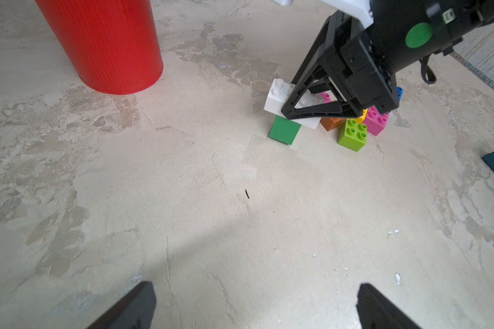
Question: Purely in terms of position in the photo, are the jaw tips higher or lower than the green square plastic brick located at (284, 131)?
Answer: lower

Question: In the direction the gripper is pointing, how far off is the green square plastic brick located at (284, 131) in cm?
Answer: 19.9

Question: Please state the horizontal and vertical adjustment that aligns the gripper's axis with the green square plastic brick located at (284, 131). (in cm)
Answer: right 3.1, then up 1.3

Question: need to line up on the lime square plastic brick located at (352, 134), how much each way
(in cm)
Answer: right 12.7, then up 0.2

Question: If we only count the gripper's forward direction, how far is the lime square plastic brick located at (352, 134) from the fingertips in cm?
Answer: 21.9

